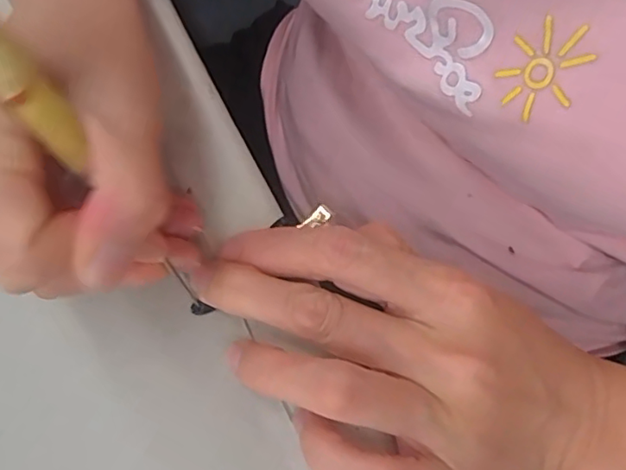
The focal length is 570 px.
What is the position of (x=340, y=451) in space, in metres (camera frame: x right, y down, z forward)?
(0.007, 0.064, 0.169)

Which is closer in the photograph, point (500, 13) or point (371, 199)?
point (500, 13)

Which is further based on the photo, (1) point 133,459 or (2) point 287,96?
(2) point 287,96

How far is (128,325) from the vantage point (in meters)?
0.199

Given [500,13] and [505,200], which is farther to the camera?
[505,200]

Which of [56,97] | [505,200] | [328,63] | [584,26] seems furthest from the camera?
[328,63]

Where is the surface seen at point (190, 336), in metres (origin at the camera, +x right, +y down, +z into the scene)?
(-0.045, 0.037, 0.203)

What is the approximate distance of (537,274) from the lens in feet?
1.017

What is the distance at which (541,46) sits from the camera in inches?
7.58

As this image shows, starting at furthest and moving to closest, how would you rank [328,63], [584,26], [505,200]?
[328,63] > [505,200] > [584,26]

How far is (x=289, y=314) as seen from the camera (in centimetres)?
18.6

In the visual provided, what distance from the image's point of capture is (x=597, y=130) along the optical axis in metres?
0.189

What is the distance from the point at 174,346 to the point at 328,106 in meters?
0.186

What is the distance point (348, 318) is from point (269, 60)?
29.0 cm

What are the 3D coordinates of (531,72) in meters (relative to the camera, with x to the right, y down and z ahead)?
(0.071, -0.053, 0.197)

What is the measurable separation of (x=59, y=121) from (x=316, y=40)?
0.228 meters

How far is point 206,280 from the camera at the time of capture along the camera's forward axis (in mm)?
202

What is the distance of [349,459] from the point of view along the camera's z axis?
16.6cm

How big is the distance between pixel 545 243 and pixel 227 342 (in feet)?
0.615

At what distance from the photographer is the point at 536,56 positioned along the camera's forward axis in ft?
0.639

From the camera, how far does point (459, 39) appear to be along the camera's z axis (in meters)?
0.215

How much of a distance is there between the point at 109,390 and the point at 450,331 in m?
0.115
